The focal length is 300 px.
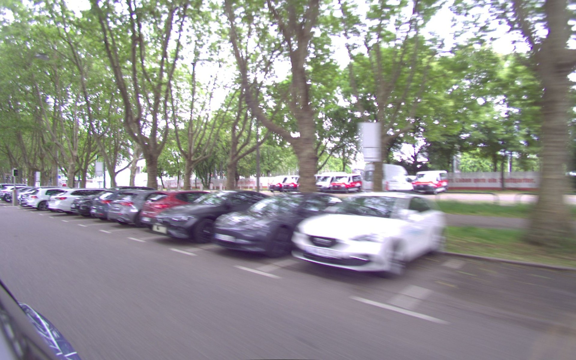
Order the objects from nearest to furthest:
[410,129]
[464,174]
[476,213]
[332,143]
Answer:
[476,213]
[410,129]
[332,143]
[464,174]

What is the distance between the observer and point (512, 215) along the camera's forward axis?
42.6 feet

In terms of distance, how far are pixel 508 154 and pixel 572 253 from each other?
28.7 metres

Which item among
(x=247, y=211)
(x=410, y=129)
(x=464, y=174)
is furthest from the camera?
(x=464, y=174)

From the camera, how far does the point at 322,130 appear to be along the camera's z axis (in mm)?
40407

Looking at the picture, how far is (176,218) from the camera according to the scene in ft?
25.1

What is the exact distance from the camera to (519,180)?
3148 centimetres

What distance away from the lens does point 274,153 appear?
206 ft

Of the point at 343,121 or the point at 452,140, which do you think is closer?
the point at 452,140

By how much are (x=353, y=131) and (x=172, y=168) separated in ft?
186

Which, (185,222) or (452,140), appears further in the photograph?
(452,140)

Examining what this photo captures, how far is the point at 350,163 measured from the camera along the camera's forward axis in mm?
48724

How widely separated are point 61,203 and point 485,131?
35.5m

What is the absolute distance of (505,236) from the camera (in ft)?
26.9

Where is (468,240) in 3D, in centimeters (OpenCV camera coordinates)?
(529, 171, 855)

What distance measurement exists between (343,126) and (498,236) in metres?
30.1

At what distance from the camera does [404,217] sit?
5.58m

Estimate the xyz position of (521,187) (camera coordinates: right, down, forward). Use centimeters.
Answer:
(2485, 83, 3123)

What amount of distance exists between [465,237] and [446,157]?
1161 inches

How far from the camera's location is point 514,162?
1290 inches

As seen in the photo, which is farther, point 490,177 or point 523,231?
point 490,177

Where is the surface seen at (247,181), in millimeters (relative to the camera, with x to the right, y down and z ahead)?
(-7090, 413, 59207)

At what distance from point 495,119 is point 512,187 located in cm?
835
